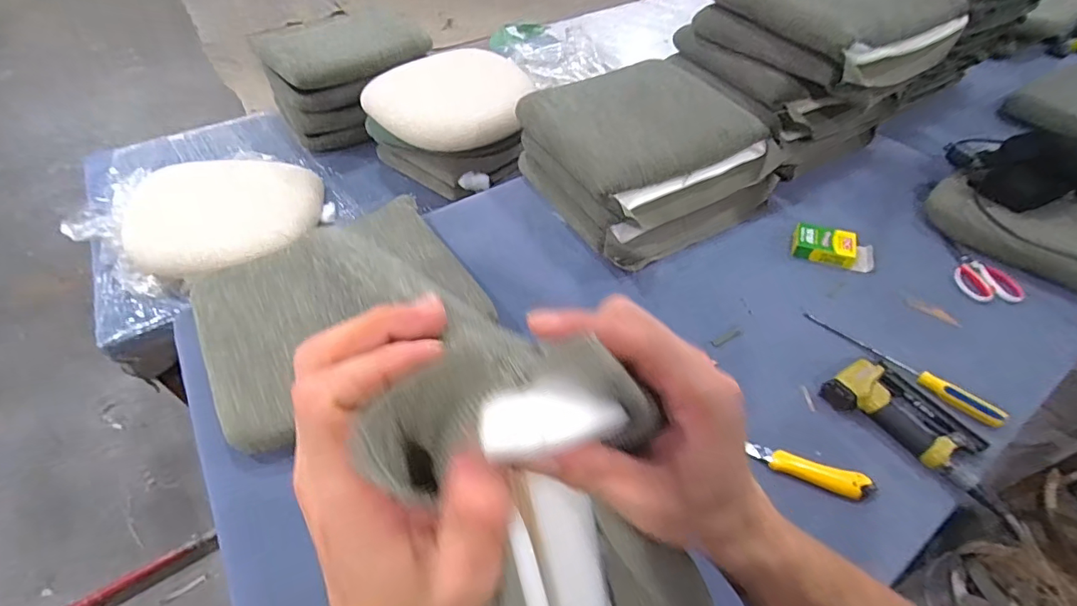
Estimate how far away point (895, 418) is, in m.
0.70
